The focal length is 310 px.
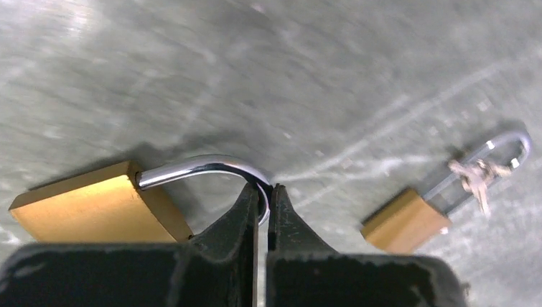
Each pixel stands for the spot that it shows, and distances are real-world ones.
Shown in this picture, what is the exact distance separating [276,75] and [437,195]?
15.8 centimetres

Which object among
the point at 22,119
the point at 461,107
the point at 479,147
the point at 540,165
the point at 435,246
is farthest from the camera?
the point at 435,246

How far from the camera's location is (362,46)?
4.97 inches

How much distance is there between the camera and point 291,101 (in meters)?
0.136

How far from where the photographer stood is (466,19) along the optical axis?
129 millimetres

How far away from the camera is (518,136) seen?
18.7 centimetres

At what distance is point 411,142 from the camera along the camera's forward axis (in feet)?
0.562

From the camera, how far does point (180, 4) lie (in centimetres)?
10.1

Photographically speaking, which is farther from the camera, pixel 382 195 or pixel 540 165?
pixel 540 165

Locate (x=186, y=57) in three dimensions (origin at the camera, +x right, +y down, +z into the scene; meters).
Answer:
(-0.031, -0.035, 0.113)

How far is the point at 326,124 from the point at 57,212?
122mm

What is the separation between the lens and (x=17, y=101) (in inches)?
4.32

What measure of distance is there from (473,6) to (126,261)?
0.507 feet

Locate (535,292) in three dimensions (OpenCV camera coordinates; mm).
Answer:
(421, 221, 474)

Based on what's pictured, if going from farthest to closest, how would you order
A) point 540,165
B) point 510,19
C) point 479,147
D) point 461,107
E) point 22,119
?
point 540,165 → point 479,147 → point 461,107 → point 510,19 → point 22,119

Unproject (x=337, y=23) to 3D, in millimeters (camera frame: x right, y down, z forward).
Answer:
(25, -50, 117)

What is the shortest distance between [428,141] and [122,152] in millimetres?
159

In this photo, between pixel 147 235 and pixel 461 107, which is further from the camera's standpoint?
pixel 461 107

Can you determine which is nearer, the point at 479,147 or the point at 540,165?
the point at 479,147

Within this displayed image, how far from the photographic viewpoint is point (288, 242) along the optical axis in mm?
79

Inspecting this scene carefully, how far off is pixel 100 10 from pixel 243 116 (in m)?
0.063

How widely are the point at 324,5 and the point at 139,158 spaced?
0.098 metres

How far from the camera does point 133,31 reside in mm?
104
